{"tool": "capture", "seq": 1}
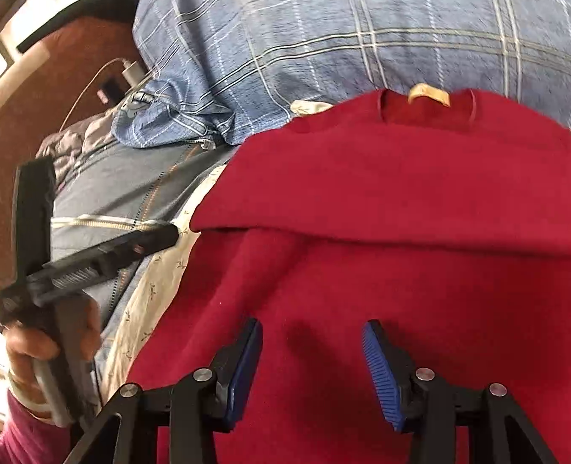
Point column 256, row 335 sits 10.4 cm from the camera.
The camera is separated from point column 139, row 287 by 27.3 cm.
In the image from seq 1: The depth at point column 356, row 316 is 12.8 cm.
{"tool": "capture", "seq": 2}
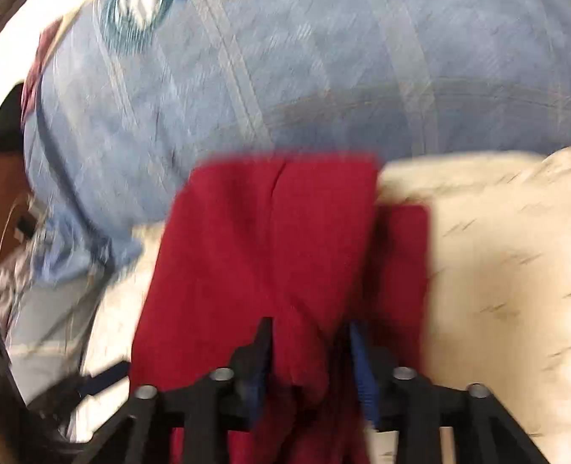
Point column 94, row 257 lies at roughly 42.8 cm from the camera.
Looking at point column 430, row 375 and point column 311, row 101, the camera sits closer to point column 430, row 375.
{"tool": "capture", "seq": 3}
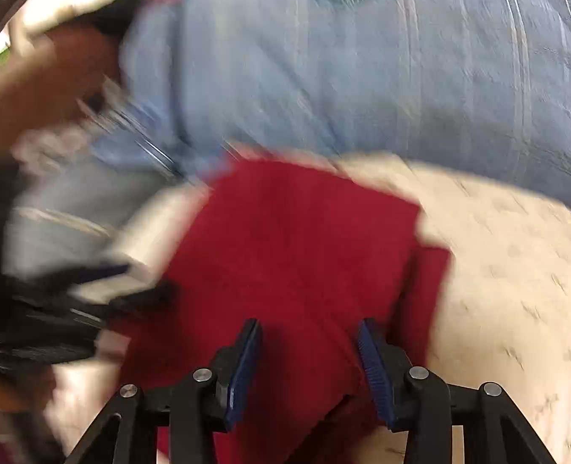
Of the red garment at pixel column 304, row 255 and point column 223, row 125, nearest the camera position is the red garment at pixel column 304, row 255.
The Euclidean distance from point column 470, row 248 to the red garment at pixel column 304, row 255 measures 16.8 cm.
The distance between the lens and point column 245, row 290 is 15.7 cm.
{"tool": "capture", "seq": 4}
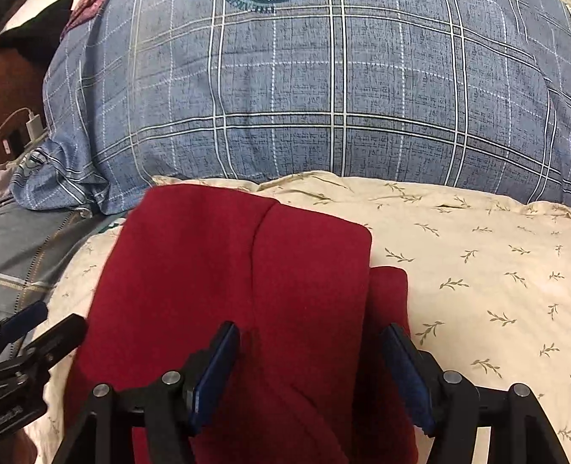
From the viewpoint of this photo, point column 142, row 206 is 20.9 cm away.
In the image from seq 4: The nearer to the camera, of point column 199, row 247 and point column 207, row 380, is point column 207, row 380.
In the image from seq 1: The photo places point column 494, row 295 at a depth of 10.0 cm.
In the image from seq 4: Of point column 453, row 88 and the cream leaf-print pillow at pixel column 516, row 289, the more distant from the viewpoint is point column 453, row 88.
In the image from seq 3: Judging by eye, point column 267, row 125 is 38.3 cm from the camera.
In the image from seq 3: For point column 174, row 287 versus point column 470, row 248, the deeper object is point column 470, row 248.
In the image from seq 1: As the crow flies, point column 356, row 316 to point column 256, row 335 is 5.5 cm.
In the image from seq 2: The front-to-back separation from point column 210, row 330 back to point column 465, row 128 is 4.3 cm.
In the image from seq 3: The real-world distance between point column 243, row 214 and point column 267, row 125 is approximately 24.0 cm.
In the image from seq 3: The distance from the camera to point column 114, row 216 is 39.0 cm.
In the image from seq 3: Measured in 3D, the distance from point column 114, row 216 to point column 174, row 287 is 32.3 cm.
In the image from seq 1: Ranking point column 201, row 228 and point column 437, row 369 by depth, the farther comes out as point column 201, row 228.
